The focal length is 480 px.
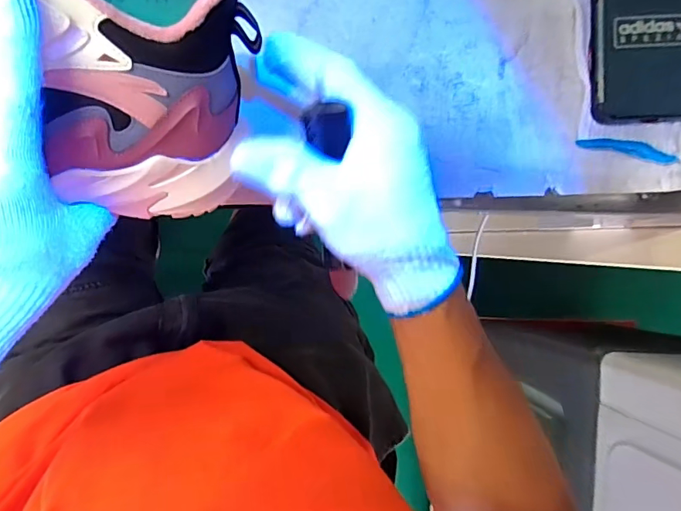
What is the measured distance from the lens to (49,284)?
25.0 centimetres

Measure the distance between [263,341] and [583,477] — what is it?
52.9 centimetres

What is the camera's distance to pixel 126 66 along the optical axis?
0.225 meters

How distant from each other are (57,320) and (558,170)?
1.491 feet

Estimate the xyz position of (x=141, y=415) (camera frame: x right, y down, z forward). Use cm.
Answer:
(-15.8, 12.7, 35.8)

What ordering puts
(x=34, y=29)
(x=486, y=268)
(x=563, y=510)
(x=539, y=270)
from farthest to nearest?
(x=486, y=268), (x=539, y=270), (x=563, y=510), (x=34, y=29)

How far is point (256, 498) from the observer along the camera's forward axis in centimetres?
28.5

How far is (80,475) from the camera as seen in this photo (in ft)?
0.980

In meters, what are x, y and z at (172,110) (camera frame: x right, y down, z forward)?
(-0.091, -0.078, 0.248)

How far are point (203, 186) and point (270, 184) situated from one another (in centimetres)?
5.1

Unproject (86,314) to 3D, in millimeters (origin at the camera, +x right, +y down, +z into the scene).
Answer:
(-247, 57, 431)

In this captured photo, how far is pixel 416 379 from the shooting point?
0.346 meters

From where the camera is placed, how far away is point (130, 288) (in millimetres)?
470

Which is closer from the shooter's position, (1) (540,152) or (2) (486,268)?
(1) (540,152)

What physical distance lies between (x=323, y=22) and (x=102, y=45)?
192 millimetres

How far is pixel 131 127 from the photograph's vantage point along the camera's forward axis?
0.245 metres

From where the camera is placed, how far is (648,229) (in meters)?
0.540

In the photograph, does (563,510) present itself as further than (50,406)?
No

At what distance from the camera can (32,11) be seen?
0.635ft

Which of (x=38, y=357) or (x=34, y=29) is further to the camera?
(x=38, y=357)

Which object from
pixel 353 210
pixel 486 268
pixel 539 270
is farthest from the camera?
pixel 486 268

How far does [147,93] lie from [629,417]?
2.282 ft

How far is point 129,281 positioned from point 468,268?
47.9 centimetres
